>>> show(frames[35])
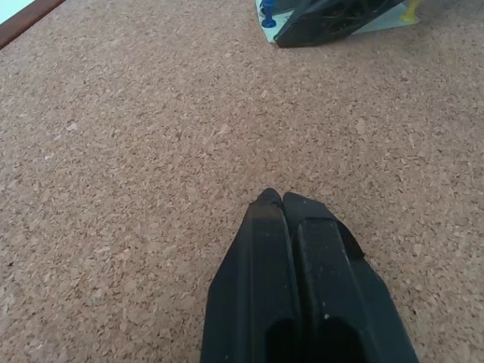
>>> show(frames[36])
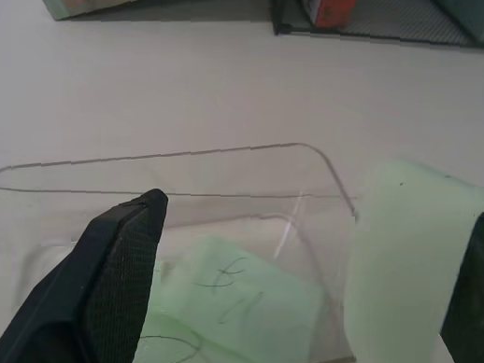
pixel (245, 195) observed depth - 238 millimetres
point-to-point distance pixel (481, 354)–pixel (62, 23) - 425 millimetres
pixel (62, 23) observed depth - 369 millimetres
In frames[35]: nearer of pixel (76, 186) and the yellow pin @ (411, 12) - pixel (76, 186)
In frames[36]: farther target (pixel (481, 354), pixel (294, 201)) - pixel (294, 201)
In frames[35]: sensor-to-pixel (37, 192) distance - 122 millimetres
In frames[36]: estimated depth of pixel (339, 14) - 391 millimetres
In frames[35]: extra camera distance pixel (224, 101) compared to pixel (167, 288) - 50 millimetres
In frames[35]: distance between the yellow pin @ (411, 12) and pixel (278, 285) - 166 millimetres
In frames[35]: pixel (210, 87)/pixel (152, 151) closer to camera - pixel (152, 151)
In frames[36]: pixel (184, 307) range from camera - 180 millimetres
